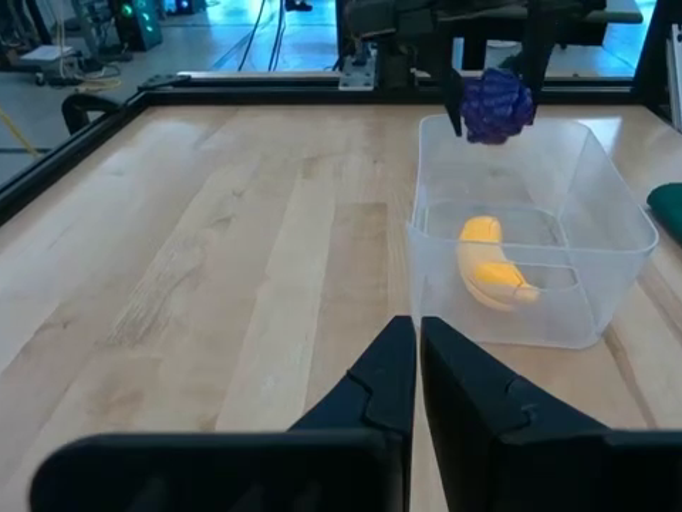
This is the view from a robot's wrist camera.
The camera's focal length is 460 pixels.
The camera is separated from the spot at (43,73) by 372 cm.
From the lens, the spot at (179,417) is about 26 cm away.
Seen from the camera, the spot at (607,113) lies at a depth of 60 cm.
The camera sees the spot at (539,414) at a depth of 6 cm.
